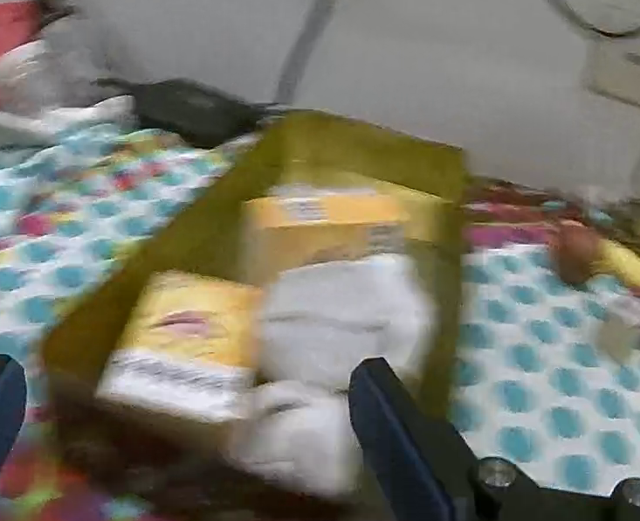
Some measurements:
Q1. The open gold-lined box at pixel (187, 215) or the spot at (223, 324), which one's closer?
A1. the spot at (223, 324)

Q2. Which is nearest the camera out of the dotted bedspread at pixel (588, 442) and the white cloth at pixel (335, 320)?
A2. the white cloth

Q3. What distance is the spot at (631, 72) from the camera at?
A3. 44.9cm

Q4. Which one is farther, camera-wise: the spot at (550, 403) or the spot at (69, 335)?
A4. the spot at (550, 403)

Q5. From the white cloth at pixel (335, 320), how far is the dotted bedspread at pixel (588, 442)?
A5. 16.9cm

